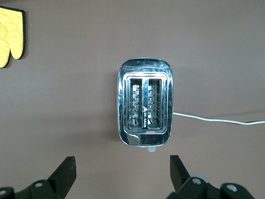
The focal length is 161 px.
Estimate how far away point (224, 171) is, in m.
0.643
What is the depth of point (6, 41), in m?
0.596
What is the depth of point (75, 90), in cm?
62.2
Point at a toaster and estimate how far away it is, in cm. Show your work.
Position in the image: (145, 104)
Opposite edges: (145, 58), (145, 146)
Size in pixels = 146 - 58 = 88 px
Real size: about 24.9 cm
Depth = focal length * real size / size in pixels = 161 * 24.9 / 88 = 45.6 cm
